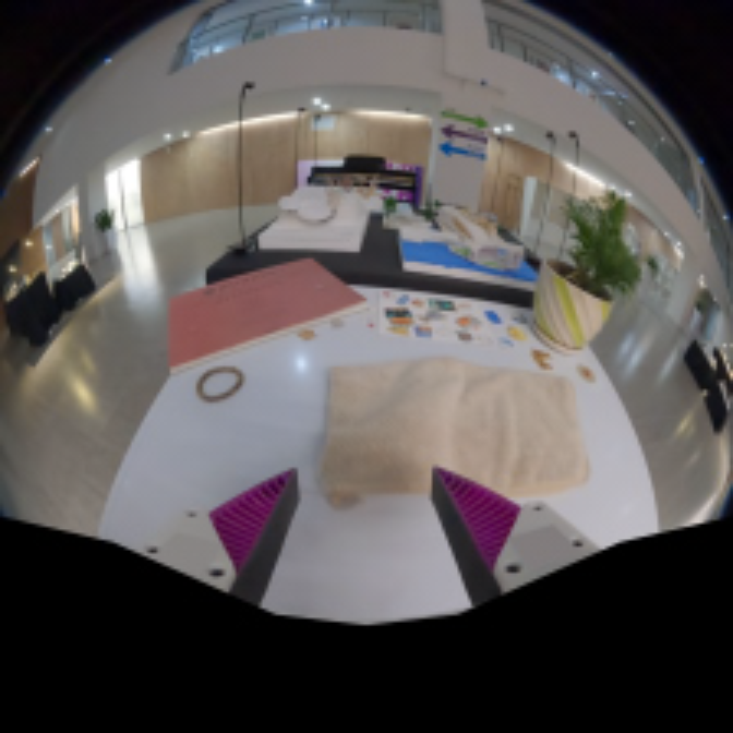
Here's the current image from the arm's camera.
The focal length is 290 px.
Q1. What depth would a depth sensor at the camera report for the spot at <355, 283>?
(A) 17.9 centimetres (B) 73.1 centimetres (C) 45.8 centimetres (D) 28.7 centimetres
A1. B

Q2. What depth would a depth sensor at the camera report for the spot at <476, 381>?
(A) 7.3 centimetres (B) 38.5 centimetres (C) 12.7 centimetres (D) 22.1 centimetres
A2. B

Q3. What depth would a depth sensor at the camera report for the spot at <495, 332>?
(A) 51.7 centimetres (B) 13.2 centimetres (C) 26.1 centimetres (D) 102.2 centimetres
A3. A

